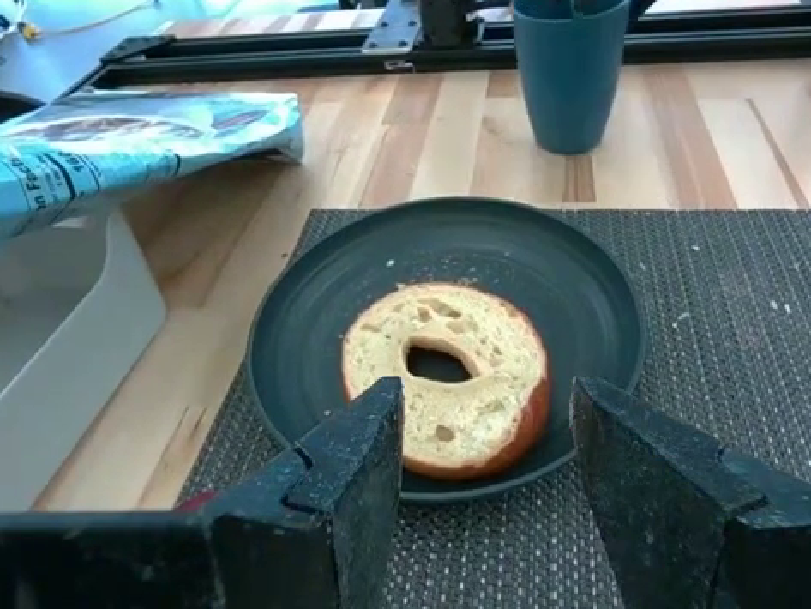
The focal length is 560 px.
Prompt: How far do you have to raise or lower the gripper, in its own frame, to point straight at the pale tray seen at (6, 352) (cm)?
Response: Down: 8.5 centimetres.

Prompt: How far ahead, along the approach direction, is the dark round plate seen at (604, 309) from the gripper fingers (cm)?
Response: 17.8 centimetres.

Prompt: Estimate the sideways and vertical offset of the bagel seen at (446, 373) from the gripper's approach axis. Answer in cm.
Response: Left: 0.6 centimetres, then down: 7.2 centimetres.

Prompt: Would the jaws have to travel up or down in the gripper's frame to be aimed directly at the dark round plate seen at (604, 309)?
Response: Down.

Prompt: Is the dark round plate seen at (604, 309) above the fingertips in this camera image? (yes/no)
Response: Yes.

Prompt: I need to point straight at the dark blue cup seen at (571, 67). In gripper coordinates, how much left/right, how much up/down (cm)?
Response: Right: 7.8 centimetres, then up: 7.9 centimetres.

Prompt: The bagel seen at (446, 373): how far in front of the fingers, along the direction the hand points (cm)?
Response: 15.4 centimetres.

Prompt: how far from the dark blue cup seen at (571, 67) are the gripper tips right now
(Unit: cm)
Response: 32.5 centimetres.

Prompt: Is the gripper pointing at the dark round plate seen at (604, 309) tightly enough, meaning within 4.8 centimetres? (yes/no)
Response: No.

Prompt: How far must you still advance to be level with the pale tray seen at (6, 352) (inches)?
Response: 8.1 inches.

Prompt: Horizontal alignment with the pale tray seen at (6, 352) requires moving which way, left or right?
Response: Left.

